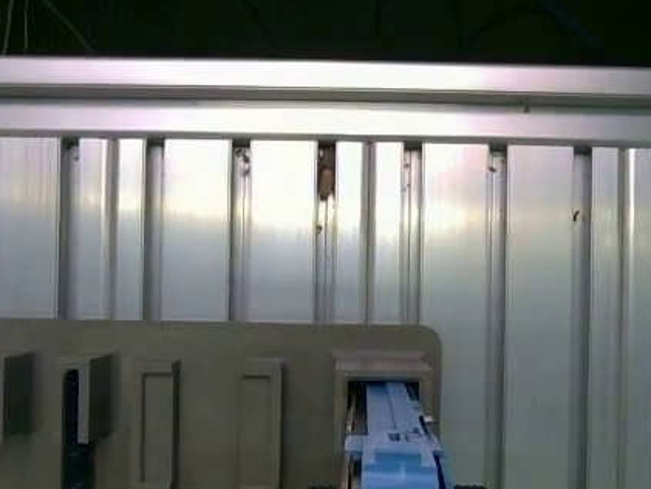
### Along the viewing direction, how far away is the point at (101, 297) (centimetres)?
28.9 centimetres from the camera.

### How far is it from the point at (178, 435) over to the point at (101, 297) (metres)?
Close to 0.073 metres.

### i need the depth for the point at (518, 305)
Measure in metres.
Close to 0.281 metres.

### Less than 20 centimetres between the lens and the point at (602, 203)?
no

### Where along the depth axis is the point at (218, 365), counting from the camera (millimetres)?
It's about 274 millimetres away.

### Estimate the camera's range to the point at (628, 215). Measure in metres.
Estimated at 0.282 metres.

